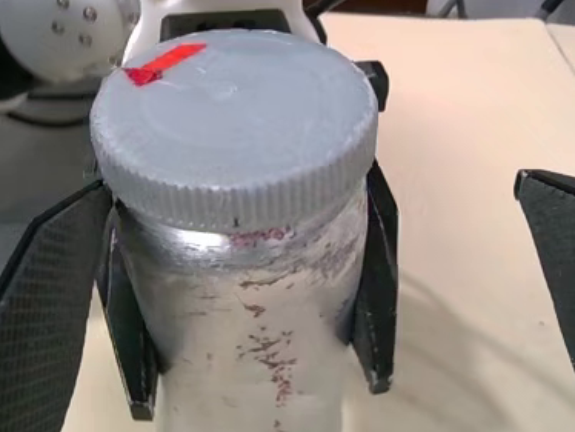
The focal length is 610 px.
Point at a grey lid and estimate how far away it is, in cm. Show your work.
Pixel: (251, 134)
Edges: (91, 131), (375, 131)
Apparent size = 375 − 91 = 284 px
Physical size ≈ 4.3 cm
Depth = focal length × physical size / apparent size = 610 × 4.3 / 284 = 9.2 cm
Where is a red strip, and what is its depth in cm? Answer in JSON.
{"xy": [142, 76], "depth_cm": 10.5}
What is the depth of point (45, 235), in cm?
7.3
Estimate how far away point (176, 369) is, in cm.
11.0
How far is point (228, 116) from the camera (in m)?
0.093
